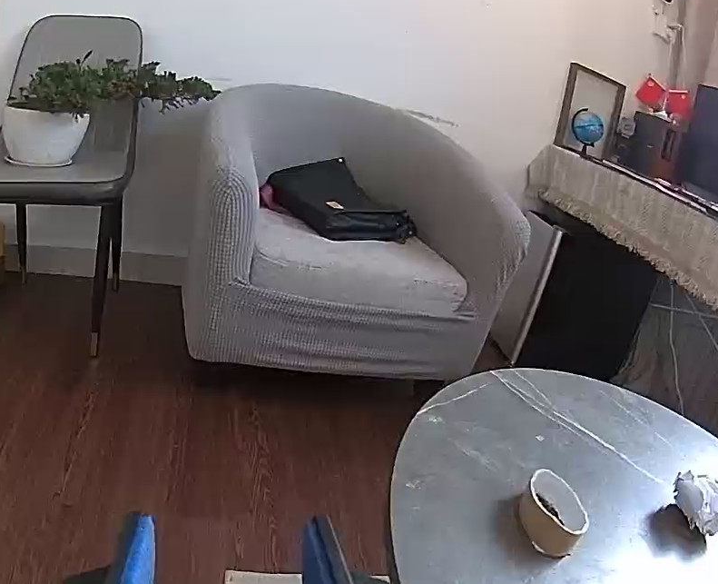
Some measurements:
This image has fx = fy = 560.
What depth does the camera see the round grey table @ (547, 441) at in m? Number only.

0.40

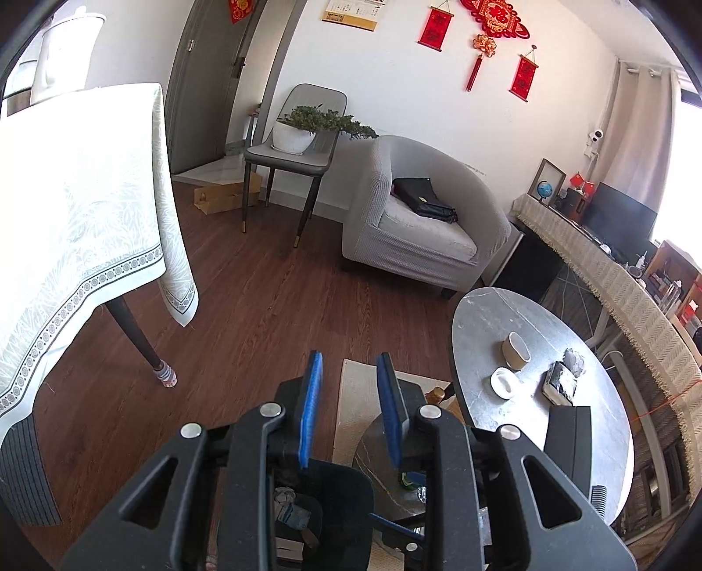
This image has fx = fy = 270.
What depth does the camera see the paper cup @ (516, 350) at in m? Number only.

0.29

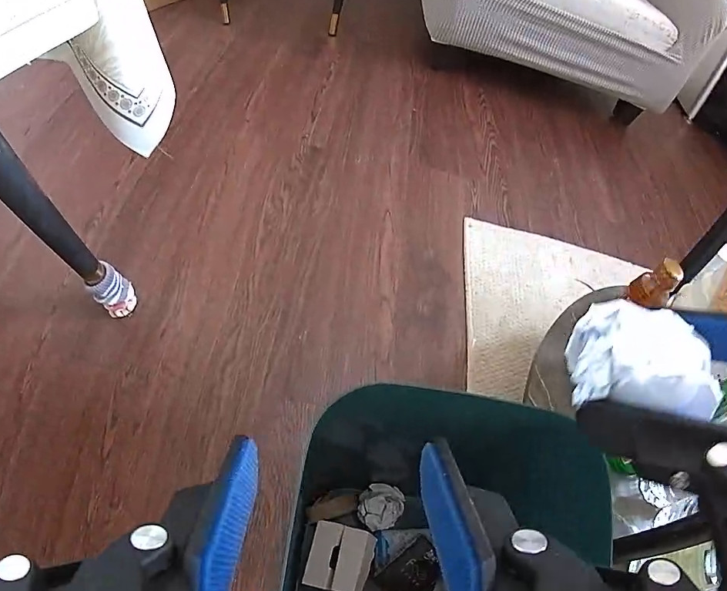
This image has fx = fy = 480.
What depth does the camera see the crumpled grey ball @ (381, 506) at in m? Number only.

0.49

